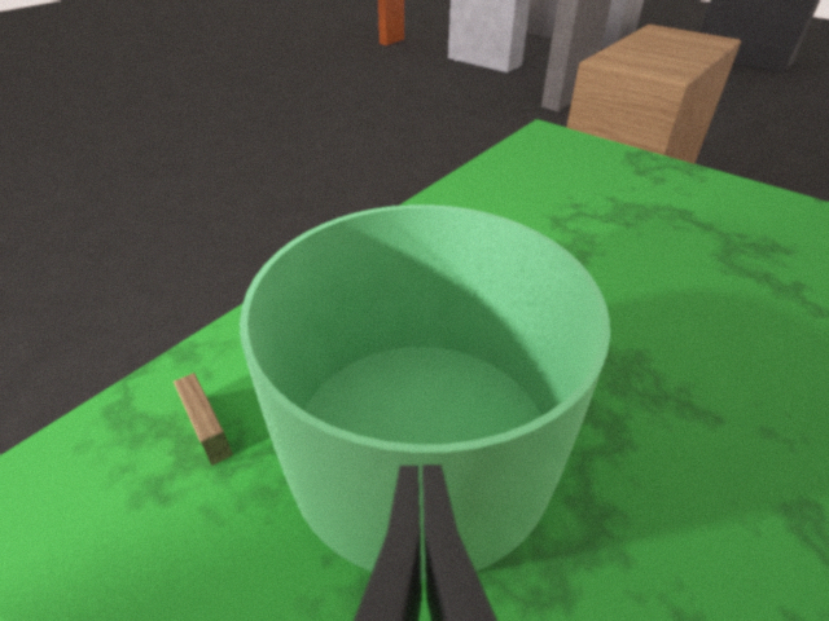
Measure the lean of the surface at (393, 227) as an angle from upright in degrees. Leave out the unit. 0
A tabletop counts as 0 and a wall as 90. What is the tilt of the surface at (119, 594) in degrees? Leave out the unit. 0
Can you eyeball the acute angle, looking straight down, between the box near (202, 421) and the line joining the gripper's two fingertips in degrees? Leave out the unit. 57
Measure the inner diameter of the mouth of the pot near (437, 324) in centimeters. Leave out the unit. 16
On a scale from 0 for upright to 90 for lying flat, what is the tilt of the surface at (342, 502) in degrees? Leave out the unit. 1
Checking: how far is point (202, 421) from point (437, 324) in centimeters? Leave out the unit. 15
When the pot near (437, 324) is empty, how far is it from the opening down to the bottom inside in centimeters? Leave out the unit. 11
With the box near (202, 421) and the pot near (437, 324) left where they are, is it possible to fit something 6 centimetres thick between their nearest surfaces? no
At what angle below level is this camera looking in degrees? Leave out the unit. 42
